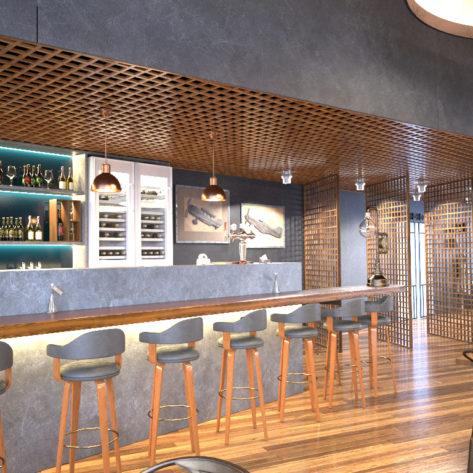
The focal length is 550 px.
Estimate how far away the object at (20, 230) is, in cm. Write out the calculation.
Endpoints: (20, 217), (20, 241)
Physical span ≈ 25.6 cm
Span in pixels = 241 − 217 = 24 px
Distance = focal length × physical span ÷ span in pixels = 550 × 25.6 ÷ 24 = 586.7 cm
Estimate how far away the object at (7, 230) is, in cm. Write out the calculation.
Endpoints: (7, 217), (6, 240)
Physical span ≈ 25.1 cm
Span in pixels = √((7 − 6)² + (240 − 217)²) = 23 px
Distance = focal length × physical span ÷ span in pixels = 550 × 25.1 ÷ 23 = 600.2 cm
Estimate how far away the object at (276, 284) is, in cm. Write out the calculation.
Endpoints: (276, 272), (276, 293)
Physical span ≈ 21.7 cm
Span in pixels = 293 − 272 = 21 px
Distance = focal length × physical span ÷ span in pixels = 550 × 21.7 ÷ 21 = 568.3 cm
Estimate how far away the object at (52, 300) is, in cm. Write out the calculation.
Endpoints: (53, 283), (49, 313)
Physical span ≈ 21.3 cm
Span in pixels = √((53 − 49)² + (313 − 283)²) = 30 px
Distance = focal length × physical span ÷ span in pixels = 550 × 21.3 ÷ 30 = 390.5 cm
